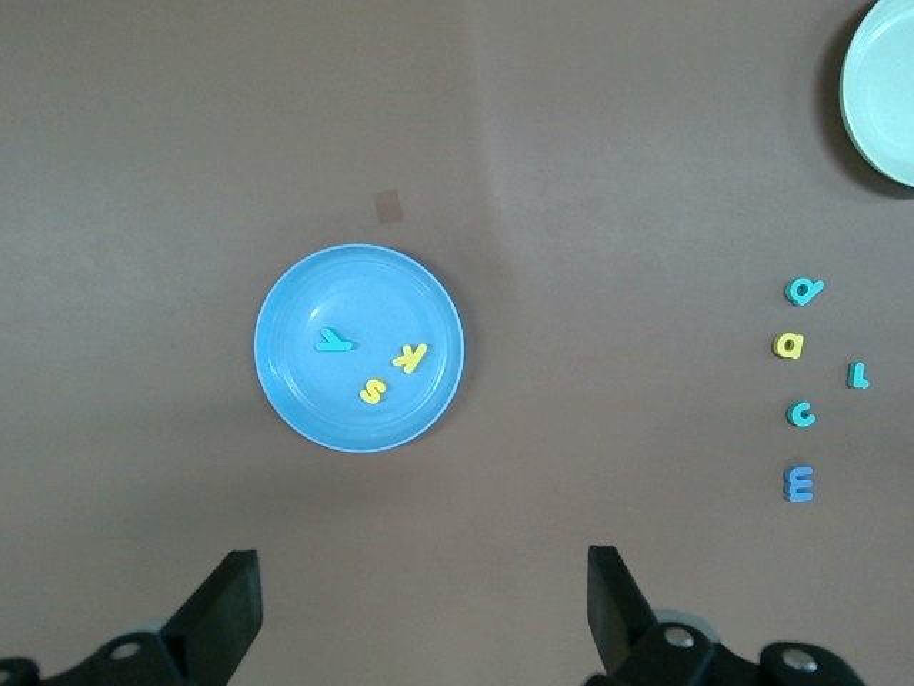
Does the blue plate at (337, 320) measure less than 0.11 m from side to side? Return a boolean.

False

